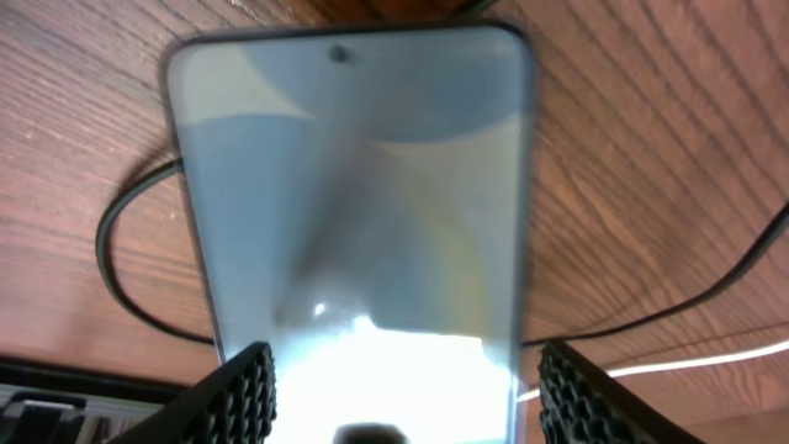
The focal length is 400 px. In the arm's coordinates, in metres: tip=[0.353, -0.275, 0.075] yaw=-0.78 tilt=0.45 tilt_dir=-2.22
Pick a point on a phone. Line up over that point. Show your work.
Phone: pixel (354, 128)
Going straight down, the gripper lands at: (380, 138)
Gap right in the image ≈ -0.008 m
Gap up in the image ≈ 0.016 m
Image right, in the arm's axes = (cos(yaw), sin(yaw)) = (cos(-0.78), sin(-0.78)) = (0.711, -0.703)
Image up, in the arm's axes = (-sin(yaw), cos(yaw)) = (0.703, 0.711)
Move = gap right × image right + gap up × image up = -0.008 × (0.711, -0.703) + 0.016 × (0.703, 0.711) = (0.006, 0.017) m
New position = tip + move = (0.353, -0.275) + (0.006, 0.017) = (0.359, -0.258) m
Distance to move = √(0.006² + 0.017²) = 0.018 m
Lined up already (within 0.02 m)? 0.018 < 0.02, so yes
